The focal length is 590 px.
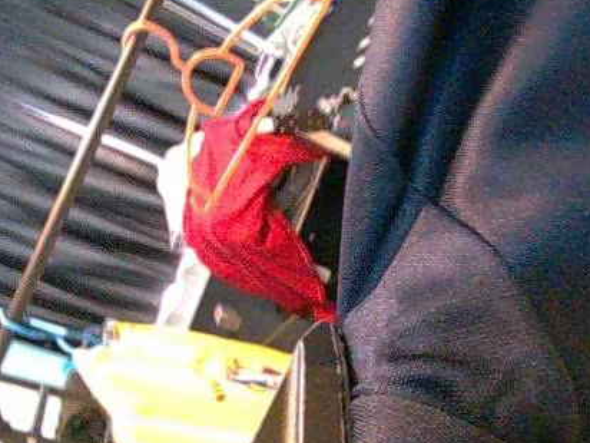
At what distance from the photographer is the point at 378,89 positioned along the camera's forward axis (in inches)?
3.84

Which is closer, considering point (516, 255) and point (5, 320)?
point (516, 255)

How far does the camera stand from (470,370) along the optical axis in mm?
77

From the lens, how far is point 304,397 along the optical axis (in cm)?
7.9

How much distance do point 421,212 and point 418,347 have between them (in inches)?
0.99

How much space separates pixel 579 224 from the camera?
0.084m

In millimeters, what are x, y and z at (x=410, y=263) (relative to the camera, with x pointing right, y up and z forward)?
(18, -7, 93)

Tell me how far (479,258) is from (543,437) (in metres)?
0.026

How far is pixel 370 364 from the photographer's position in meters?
0.085

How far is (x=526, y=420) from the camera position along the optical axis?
0.075 m

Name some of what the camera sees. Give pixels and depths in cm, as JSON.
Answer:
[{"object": "cloth", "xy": [554, 208], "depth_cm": 8.5}]

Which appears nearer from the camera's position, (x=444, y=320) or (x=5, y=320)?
(x=444, y=320)

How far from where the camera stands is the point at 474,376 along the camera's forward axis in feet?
0.250

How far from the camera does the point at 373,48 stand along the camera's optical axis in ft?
0.328

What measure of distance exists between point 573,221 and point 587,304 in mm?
12

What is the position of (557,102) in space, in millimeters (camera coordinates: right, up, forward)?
(39, 18, 87)

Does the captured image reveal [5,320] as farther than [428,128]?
Yes
